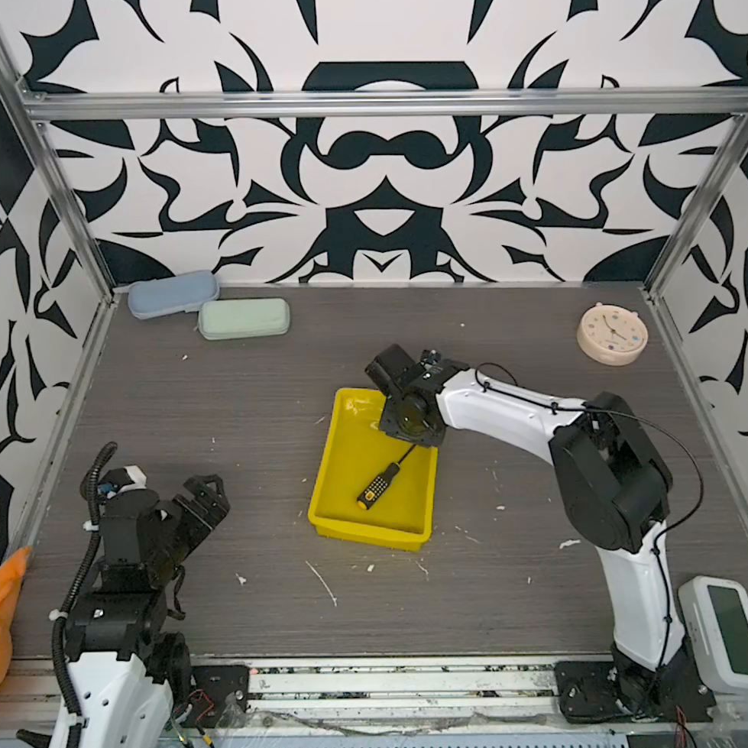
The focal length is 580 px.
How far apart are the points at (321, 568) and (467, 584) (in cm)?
21.8
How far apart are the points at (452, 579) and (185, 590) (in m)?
0.382
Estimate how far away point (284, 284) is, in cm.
127.1
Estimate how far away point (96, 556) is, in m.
0.612
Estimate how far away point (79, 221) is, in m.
1.122
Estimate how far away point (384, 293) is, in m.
1.243
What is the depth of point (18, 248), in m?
0.977
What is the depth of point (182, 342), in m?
1.162
